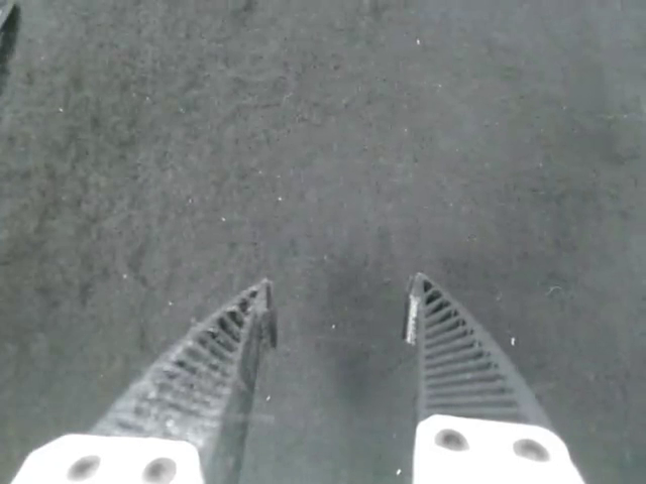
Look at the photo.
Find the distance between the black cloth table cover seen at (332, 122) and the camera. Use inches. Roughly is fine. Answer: 7 in
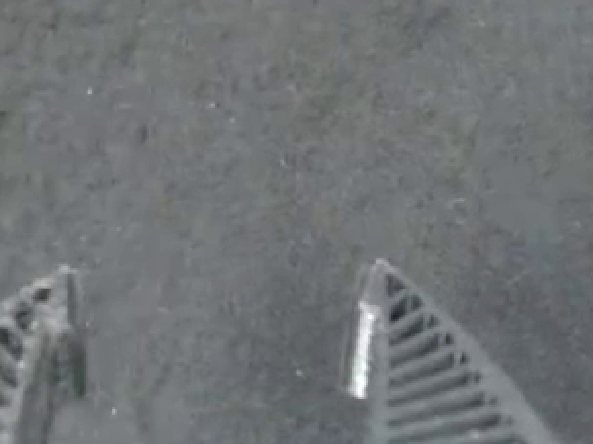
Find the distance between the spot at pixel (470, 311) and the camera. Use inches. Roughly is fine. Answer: 8 in
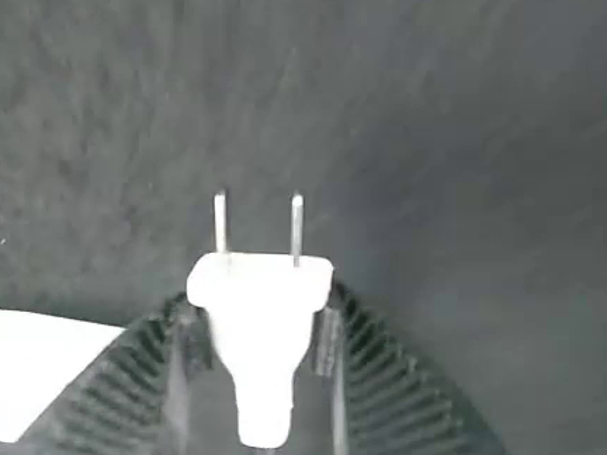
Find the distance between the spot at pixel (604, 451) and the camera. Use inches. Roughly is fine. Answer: 7 in
